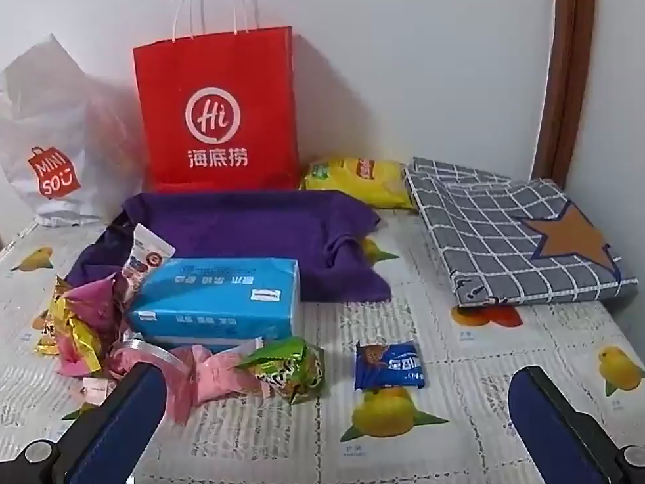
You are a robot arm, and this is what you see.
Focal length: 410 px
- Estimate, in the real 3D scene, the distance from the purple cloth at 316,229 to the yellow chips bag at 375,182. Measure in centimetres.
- About 13.8 cm, straight-line.
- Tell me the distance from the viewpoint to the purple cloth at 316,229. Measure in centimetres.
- Somewhere near 55.2 cm.
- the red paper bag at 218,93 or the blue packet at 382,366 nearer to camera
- Should be the blue packet.
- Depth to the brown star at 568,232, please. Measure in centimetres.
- The camera is 51.7 cm from the brown star at 568,232.
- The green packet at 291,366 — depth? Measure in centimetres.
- Around 30.8 cm.
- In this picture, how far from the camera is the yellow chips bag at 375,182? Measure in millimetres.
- It's about 625 mm away.
